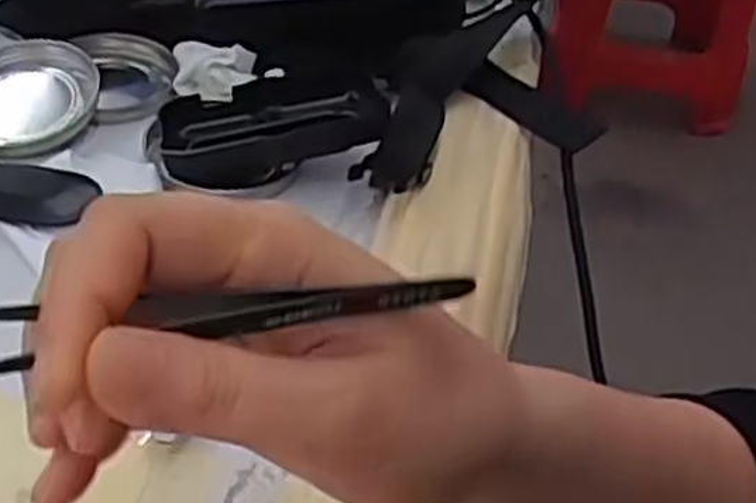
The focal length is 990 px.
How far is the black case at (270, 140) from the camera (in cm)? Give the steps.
Edge pixels: (148, 158), (390, 102)
Physical size ≈ 12.2 cm
Size in pixels = √((390 − 148)² + (158 − 102)²) = 248 px
Depth = focal length × physical size / size in pixels = 990 × 12.2 / 248 = 48.7 cm
